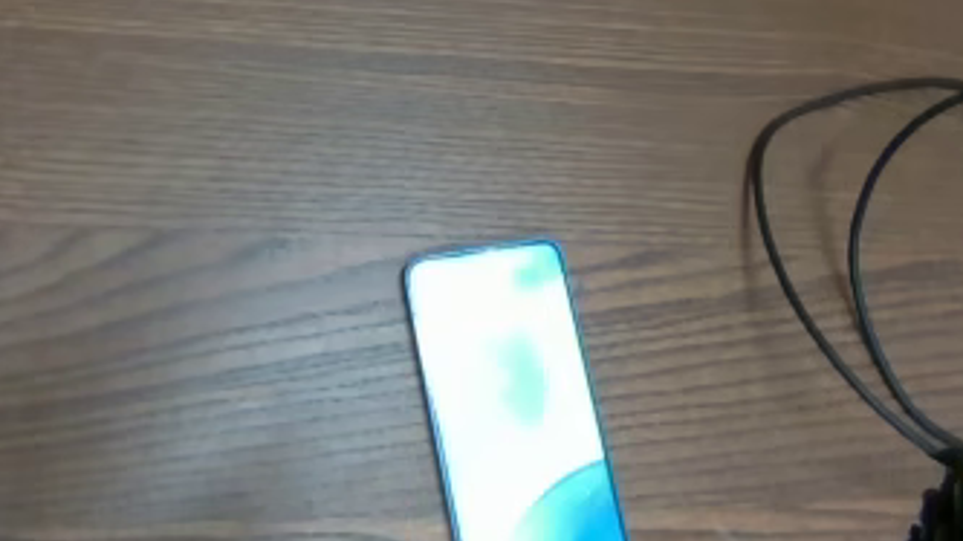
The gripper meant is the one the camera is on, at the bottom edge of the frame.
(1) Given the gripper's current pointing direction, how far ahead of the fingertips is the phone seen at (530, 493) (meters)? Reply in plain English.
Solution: The forward offset of the phone seen at (530, 493) from the gripper's fingertips along the approach axis is 0.233m.
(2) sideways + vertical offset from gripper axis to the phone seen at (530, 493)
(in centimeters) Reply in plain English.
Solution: Aligning the claw with the phone seen at (530, 493) in gripper coordinates takes 5.2cm right and 21.7cm down.
